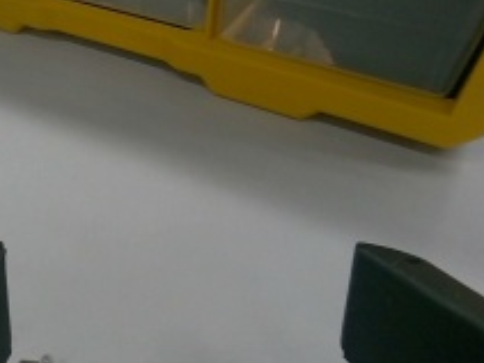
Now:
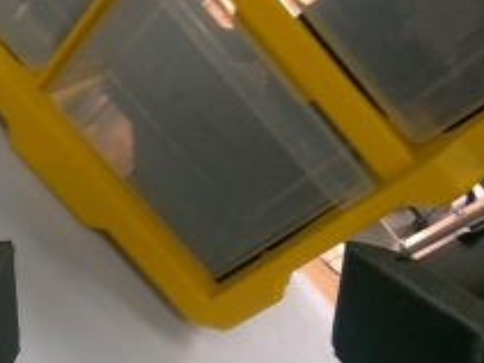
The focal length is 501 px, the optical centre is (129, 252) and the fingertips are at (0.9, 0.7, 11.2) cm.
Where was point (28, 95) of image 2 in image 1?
[207, 46]
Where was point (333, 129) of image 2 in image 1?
out of view
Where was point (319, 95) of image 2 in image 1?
out of view
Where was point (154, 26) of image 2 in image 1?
out of view
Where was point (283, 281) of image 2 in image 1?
out of view
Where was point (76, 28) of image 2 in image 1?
out of view
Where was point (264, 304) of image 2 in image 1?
out of view
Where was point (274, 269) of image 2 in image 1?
out of view
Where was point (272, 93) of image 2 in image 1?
out of view
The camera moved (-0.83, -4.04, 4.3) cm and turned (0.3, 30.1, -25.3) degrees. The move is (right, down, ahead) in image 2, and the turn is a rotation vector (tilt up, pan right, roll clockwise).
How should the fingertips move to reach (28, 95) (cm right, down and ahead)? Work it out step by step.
Same point in image 1: (207, 46)
Lens distortion: small
With the camera's turn undone = (207, 46) rotated by (-0.3, -30.1, 25.3) degrees = (29, 42)
Parallax in y = 42 − 95 = -53 px
Pixels from centre = 42 − 252 = -210 px
Depth = (focal length × move down − pixels from centre × move ahead) / parallax = (501 × (-4.04) − (-210) × 4.3) / (-53) = (-2024.04 − (-903)) / (-53) = -1121.04 / (-53) = 21.2 cm
Right of the camera = (x − centre x) × depth / focal length = (28 − 129) × 21.2 / 501 = -4.3 cm
Down from the camera = (y − centre y) × depth / focal length = (95 − 252) × 21.2 / 501 = -6.6 cm
Offset = (right, down, depth) − fingertips = (-4.3, -6.6, 21.2) − (0.9, 0.7, 11.2) = (-5.2, -7.3, 10.0) cm
Is that point where the fingertips would close? no
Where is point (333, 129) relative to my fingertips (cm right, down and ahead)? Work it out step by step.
Same point in image 1: out of view, so can't triangulate
Depth by eye ≈ 17.7 cm
Right of the camera = (x − centre x) × depth / focal length = (333 − 129) × 17.7 / 501 = 7.2 cm
Down from the camera = (y − centre y) × depth / focal length = (129 − 252) × 17.7 / 501 = -4.3 cm
Offset = (right, down, depth) − fingertips = (7.2, -4.3, 17.7) − (0.9, 0.7, 11.2) = (6.3, -5.0, 6.5) cm
Is that point where the fingertips would close? no
